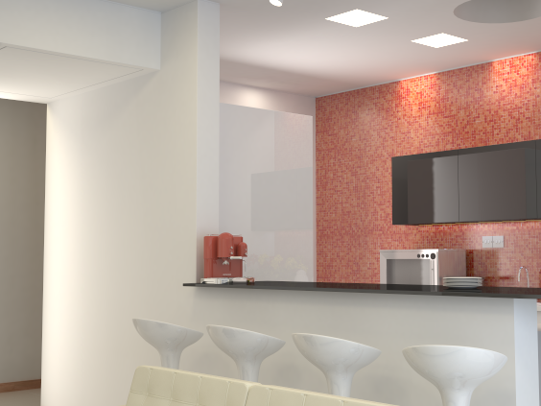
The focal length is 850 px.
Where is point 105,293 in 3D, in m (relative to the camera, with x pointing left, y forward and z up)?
(1.29, 6.77, -0.71)

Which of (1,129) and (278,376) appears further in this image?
(1,129)

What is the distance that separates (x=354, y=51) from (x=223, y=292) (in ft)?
9.45

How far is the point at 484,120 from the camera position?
25.6ft

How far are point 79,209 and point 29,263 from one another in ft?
7.99

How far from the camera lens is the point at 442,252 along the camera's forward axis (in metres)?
7.61

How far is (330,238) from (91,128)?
326 cm

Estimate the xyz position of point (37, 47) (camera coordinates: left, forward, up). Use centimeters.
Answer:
(153, 570, 103)

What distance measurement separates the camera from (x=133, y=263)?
21.2 ft

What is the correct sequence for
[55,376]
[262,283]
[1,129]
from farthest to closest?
[1,129] > [55,376] > [262,283]

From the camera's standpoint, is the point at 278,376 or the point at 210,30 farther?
the point at 210,30

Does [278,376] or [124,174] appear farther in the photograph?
[124,174]

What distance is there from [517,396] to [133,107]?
3.84 m

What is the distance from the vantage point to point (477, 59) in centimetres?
774

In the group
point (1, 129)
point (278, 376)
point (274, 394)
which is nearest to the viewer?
point (274, 394)

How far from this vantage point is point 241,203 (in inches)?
250

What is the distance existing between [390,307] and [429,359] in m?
0.93

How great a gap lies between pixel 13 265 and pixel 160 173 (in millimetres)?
3636

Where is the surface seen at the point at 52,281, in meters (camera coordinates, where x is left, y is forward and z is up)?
(1.88, 7.49, -0.68)

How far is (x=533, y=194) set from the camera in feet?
22.8

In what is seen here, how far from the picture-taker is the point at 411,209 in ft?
26.2

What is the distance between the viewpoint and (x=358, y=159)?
9041 millimetres

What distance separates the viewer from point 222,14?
638 cm
